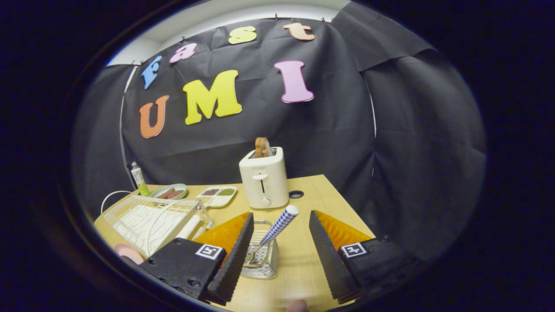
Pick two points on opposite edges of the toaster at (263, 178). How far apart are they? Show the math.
True size ≈ 12.2 cm
Opposite edges: (242, 182), (286, 175)
Size in the image = √((286 - 242)² + (182 - 175)²) = 45 px
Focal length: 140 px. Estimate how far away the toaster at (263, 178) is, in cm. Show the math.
Distance from the camera = focal length · true size / size in the image = 140 · 12.2 / 45 = 38.0 cm
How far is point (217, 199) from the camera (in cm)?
45.8
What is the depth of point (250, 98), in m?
0.644
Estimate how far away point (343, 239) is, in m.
0.079
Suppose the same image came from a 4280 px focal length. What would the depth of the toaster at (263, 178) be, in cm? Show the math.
Distance from the camera = focal length · true size / size in the image = 4280 · 12.2 / 45 = 1160.4 cm
